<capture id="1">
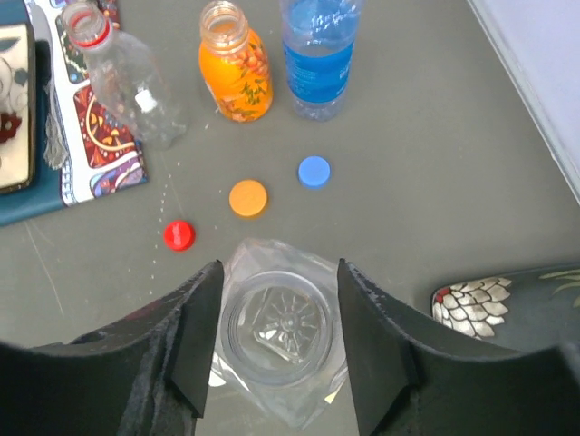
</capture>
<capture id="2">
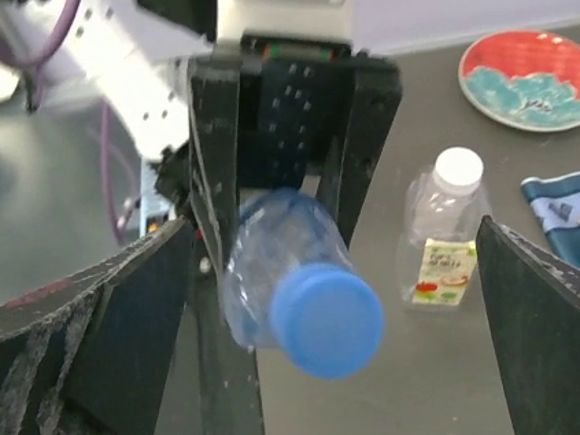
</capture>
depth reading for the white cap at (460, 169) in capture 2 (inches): 17.9
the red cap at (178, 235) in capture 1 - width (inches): 1.2
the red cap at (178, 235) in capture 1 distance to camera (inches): 13.7
